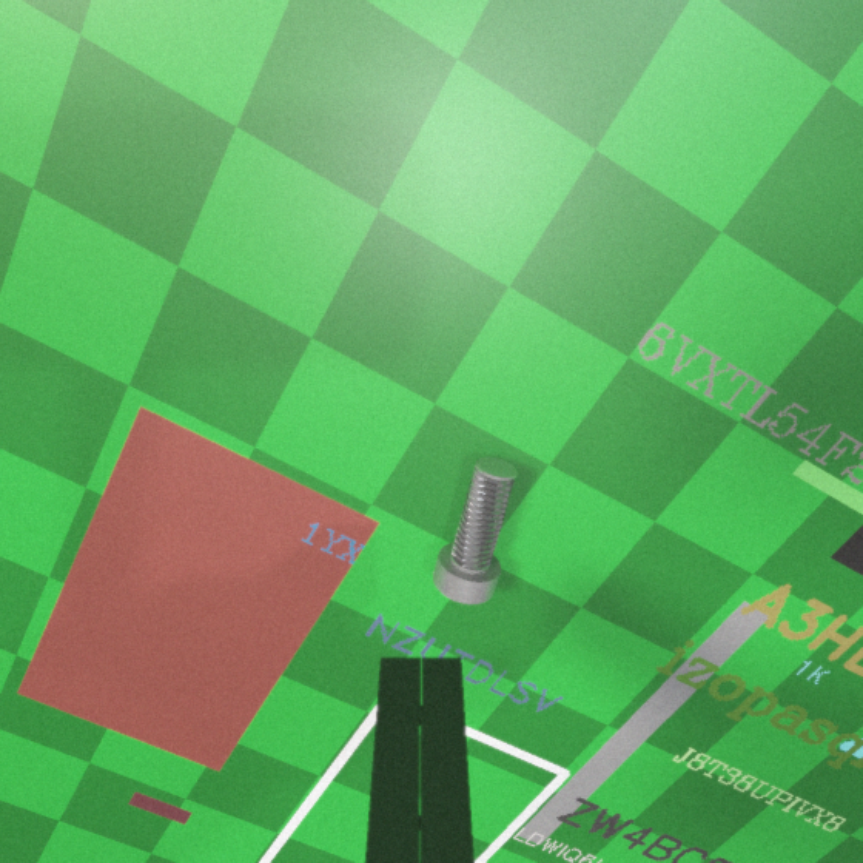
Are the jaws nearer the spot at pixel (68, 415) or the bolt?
The bolt, it's closer.

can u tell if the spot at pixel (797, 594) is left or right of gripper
Right, as far as I can tell.

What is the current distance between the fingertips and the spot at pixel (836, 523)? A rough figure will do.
It measures 93 millimeters.

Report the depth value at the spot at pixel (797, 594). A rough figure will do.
Somewhere near 146 millimeters.

